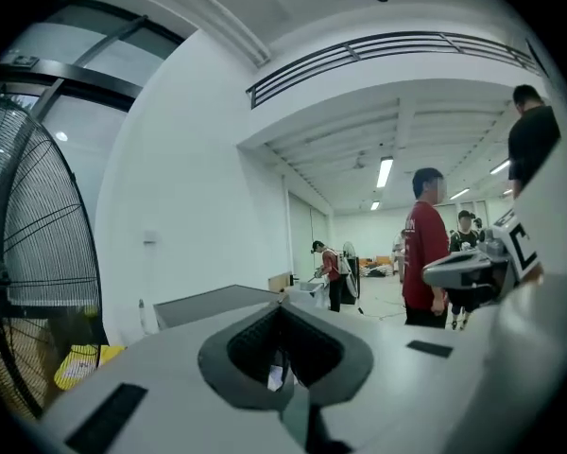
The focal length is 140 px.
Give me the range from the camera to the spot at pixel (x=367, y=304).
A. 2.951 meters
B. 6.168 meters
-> A. 2.951 meters
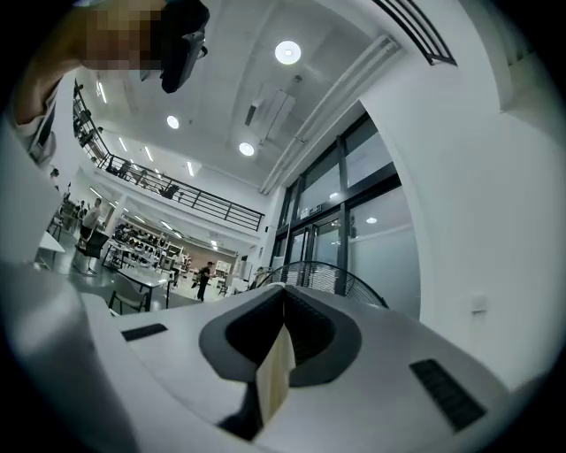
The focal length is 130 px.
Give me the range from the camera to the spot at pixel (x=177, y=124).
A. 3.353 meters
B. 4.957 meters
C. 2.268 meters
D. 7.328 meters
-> A. 3.353 meters
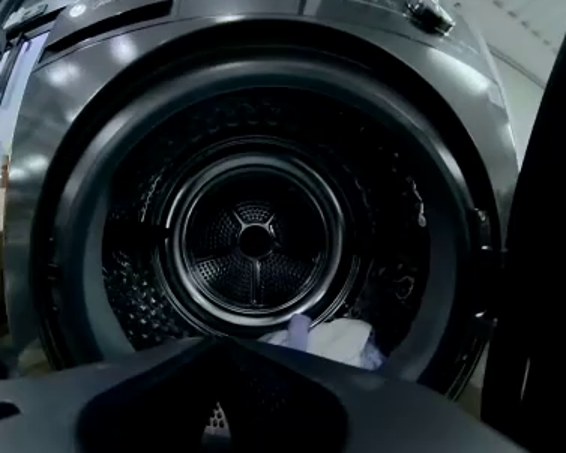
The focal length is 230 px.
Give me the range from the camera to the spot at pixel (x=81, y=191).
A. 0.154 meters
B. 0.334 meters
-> A. 0.154 meters
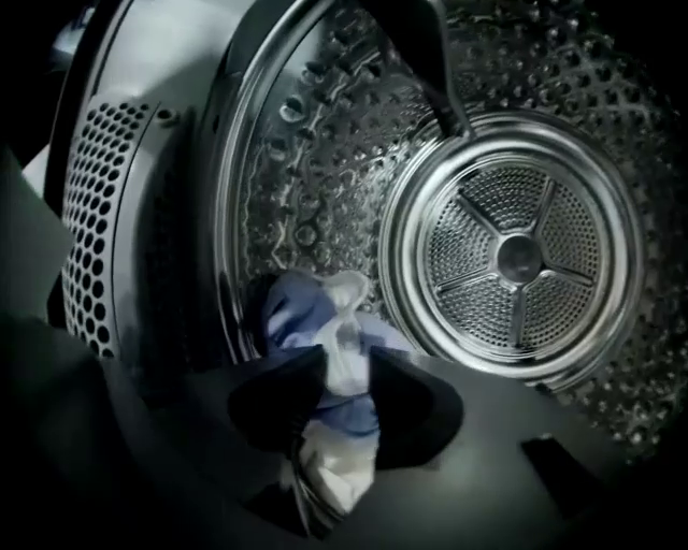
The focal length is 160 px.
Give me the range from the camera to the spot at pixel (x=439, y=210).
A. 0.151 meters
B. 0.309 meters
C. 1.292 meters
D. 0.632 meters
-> B. 0.309 meters
